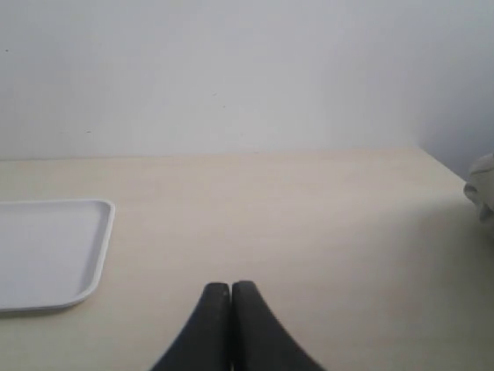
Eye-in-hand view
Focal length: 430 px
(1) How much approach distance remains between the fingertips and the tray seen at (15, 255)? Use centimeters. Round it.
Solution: 31 centimeters along the approach axis.
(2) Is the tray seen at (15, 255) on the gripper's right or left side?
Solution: Left for the tray seen at (15, 255).
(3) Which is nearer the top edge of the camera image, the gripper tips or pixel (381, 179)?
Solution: Pixel (381, 179) is closer to the top edge than the gripper tips.
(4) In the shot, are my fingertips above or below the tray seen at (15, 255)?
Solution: The fingertips appear below the tray seen at (15, 255) in the shot.
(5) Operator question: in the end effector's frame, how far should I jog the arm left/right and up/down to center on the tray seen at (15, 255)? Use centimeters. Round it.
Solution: Shift 22 centimeters left and 15 centimeters down.
